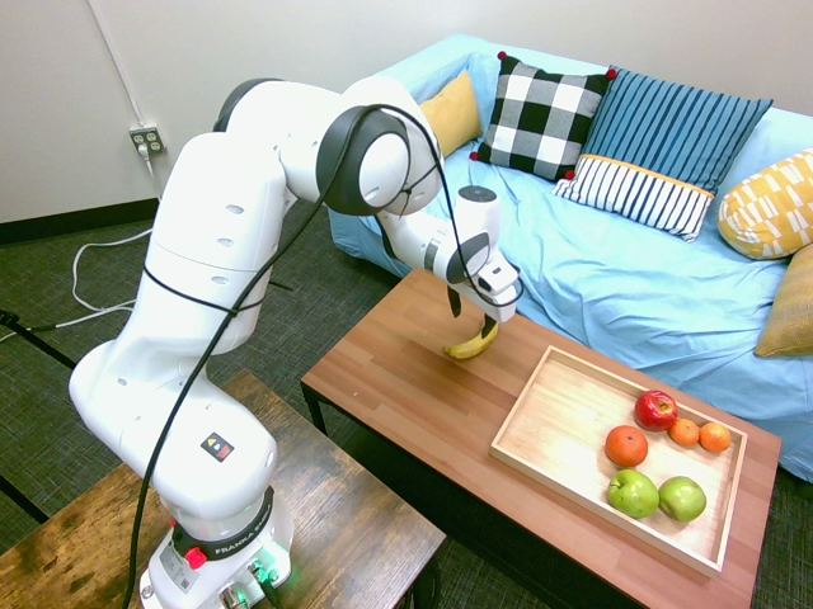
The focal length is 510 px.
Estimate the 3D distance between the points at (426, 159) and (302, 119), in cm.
16.7
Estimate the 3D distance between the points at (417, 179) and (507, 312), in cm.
52.6
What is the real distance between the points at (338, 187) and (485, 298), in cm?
58.2
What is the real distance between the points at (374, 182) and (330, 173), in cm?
4.3
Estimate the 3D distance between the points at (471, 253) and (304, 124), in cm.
42.4
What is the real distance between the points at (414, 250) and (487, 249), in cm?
12.6
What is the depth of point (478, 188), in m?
0.901
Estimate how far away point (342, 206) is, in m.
0.489
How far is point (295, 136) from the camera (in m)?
0.494
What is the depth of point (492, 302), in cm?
99.5
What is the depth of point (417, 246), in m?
0.879
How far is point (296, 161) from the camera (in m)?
0.496
